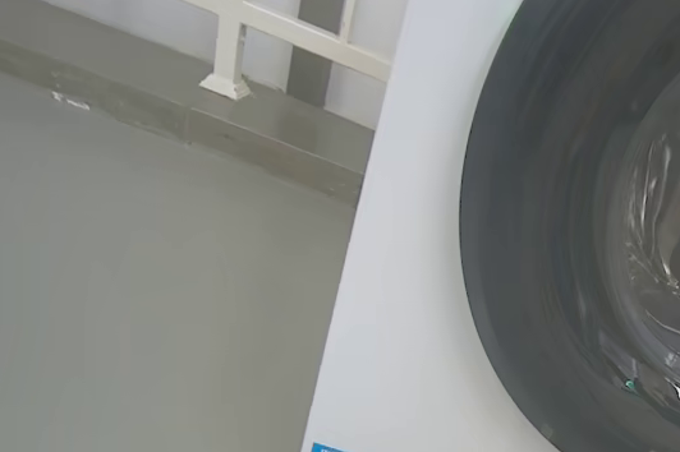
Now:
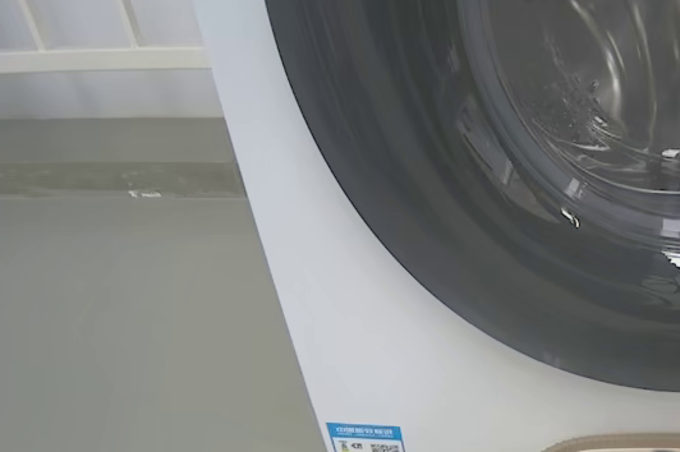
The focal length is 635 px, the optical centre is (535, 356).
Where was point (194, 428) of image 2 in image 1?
[108, 393]
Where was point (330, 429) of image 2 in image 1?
[313, 449]
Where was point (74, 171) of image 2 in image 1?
out of view
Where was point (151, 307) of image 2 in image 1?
[63, 235]
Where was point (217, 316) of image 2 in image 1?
[142, 270]
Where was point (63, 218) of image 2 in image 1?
out of view
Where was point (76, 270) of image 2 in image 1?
out of view
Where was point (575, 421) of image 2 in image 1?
out of view
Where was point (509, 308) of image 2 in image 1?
[565, 397]
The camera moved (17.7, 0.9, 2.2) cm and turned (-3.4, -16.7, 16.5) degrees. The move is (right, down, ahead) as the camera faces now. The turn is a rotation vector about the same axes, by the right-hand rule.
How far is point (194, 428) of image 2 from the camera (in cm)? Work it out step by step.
In image 1: (108, 393)
Lens distortion: small
With the camera's turn undone = (108, 393) rotated by (3.4, 16.7, -16.5) degrees = (356, 433)
Parallax in x = 356 − 194 = 162 px
Pixels from centre = 356 − 535 = -179 px
Depth = (focal length × move right − pixels from centre × move ahead) ÷ parallax = (635 × 17.7 − (-179) × 2.2) ÷ 162 = (11239.5 − (-393.8)) ÷ 162 = 11633.3 ÷ 162 = 71.8 cm
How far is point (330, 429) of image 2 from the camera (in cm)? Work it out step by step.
In image 1: (313, 449)
Lens distortion: small
With the camera's turn undone = (313, 449) rotated by (3.4, 16.7, -16.5) degrees = (533, 437)
Parallax in x = 533 − 330 = 203 px
Pixels from centre = 533 − 535 = -2 px
Depth = (focal length × move right − pixels from centre × move ahead) ÷ parallax = (635 × 17.7 − (-2) × 2.2) ÷ 203 = (11239.5 − (-4.4)) ÷ 203 = 11243.9 ÷ 203 = 55.4 cm
